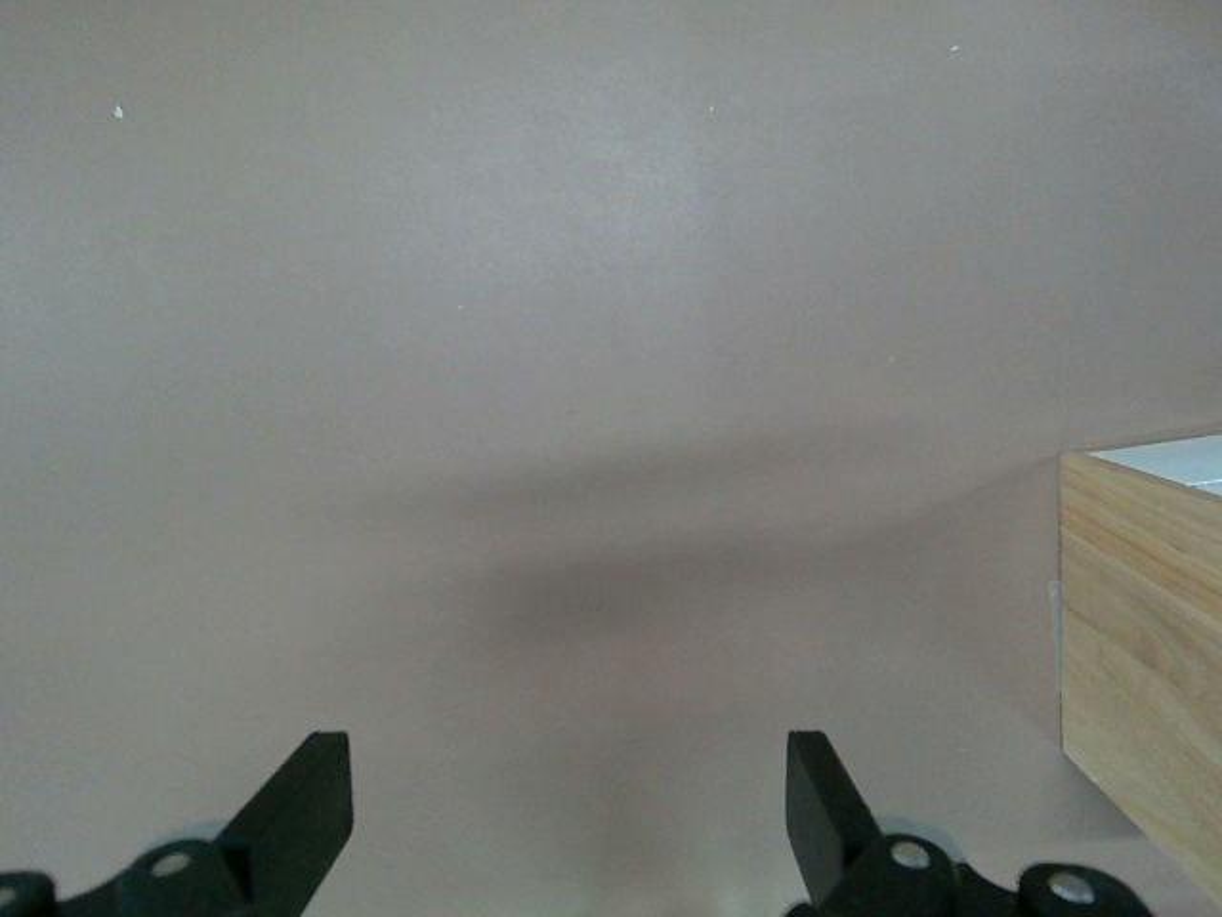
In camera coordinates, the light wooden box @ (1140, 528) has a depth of 477 mm.
